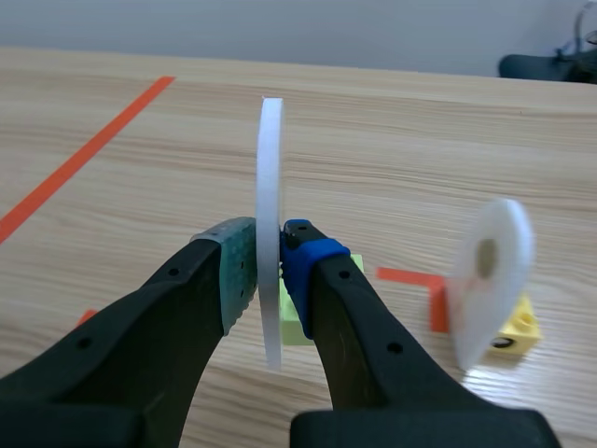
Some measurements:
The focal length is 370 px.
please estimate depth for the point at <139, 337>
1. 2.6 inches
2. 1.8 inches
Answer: 1. 2.6 inches
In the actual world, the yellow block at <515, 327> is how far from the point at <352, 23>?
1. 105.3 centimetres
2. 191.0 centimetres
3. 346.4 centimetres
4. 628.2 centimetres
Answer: 1. 105.3 centimetres
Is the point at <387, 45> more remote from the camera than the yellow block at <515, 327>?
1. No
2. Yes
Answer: 2. Yes
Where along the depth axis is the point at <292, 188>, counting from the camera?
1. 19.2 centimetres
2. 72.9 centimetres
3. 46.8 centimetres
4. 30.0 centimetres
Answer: 4. 30.0 centimetres
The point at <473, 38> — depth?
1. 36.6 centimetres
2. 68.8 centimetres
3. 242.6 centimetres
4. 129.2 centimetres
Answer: 4. 129.2 centimetres
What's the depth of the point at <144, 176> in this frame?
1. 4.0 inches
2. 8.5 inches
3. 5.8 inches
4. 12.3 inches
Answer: 4. 12.3 inches
